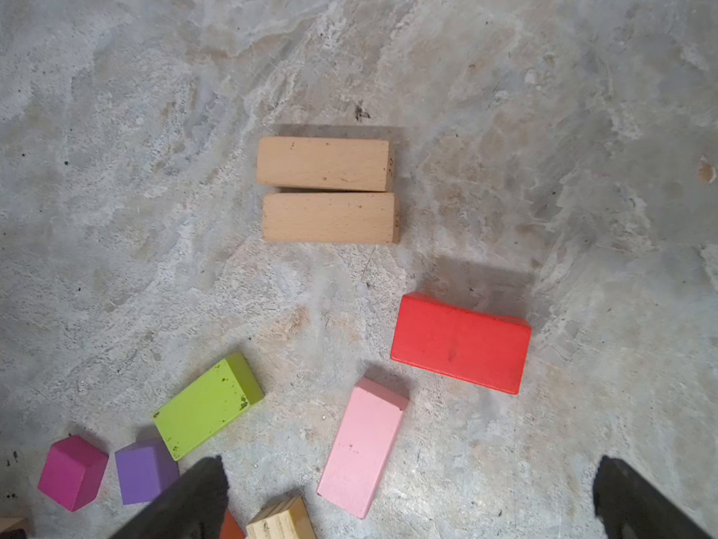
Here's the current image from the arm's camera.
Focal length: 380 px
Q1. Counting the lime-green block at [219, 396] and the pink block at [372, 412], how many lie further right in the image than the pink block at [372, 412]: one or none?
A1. none

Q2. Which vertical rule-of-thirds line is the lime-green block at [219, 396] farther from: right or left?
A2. right

